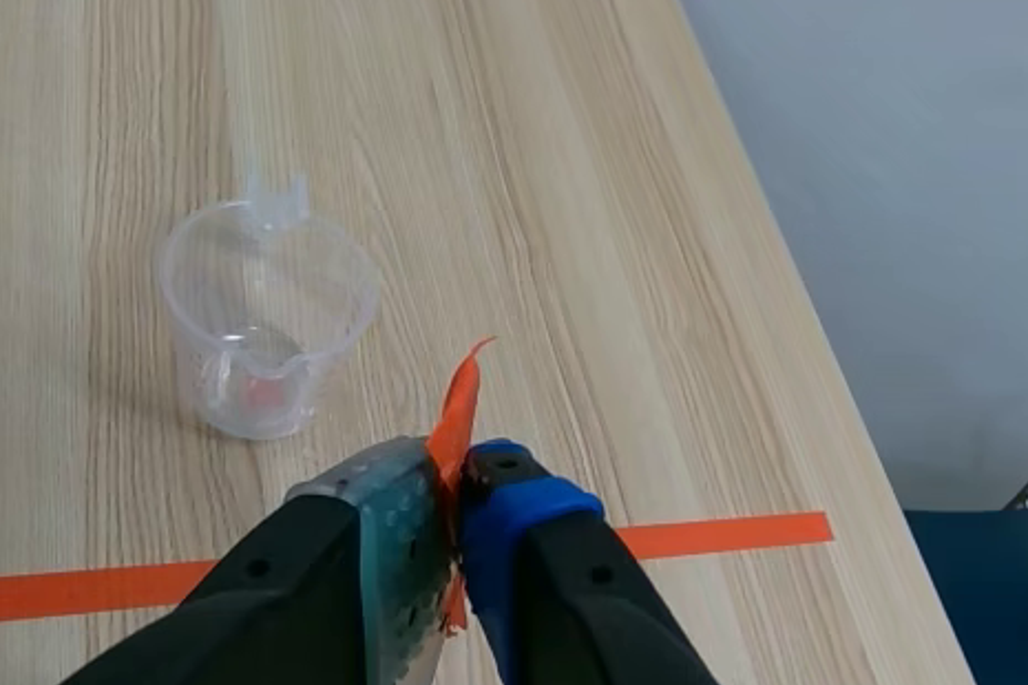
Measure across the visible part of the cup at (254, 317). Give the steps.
Actual size ≈ 9.5 cm
Opposite edges: (176, 341), (380, 281)
Apparent size = √((380 − 176)² + (341 − 281)²) = 213 px
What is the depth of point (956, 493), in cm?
133.0
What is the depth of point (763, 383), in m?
0.585
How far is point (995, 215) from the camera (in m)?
0.962
